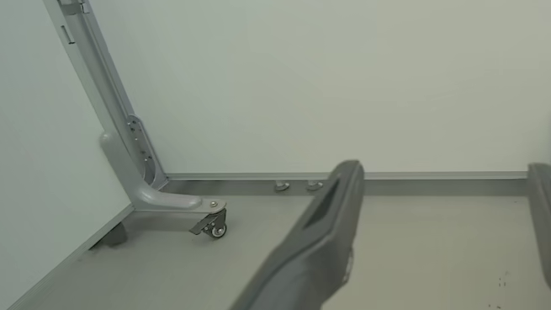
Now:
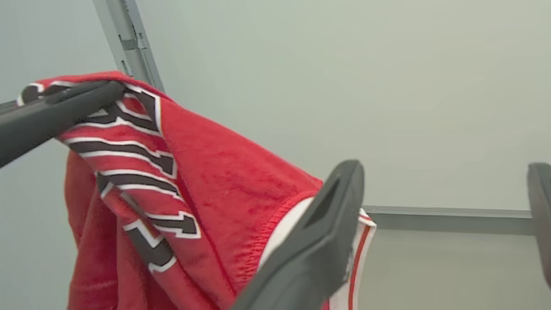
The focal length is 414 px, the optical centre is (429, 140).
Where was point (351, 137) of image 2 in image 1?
[314, 103]
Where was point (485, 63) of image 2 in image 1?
[449, 23]
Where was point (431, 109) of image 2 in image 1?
[396, 72]
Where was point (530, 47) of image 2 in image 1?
[493, 6]
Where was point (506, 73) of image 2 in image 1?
[470, 33]
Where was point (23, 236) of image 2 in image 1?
out of view
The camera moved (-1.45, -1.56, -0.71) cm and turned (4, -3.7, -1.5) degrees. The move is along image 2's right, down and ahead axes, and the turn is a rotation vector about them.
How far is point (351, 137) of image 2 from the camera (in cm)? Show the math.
Same point in image 1: (314, 103)
Lens distortion: small
With the camera's turn undone = (314, 103) rotated by (-4, 3.7, 1.5) degrees = (343, 130)
Disparity in x = 343 − 351 = -8 px, too small to triangulate
Depth by eye ≈ 88.5 cm
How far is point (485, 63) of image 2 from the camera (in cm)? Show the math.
Same point in image 1: (449, 23)
Lens distortion: small
With the camera's turn undone = (449, 23) rotated by (-4, 3.7, 1.5) degrees = (478, 54)
Disparity in y = 54 − 63 = -9 px, too small to triangulate
Depth by eye ≈ 77.4 cm
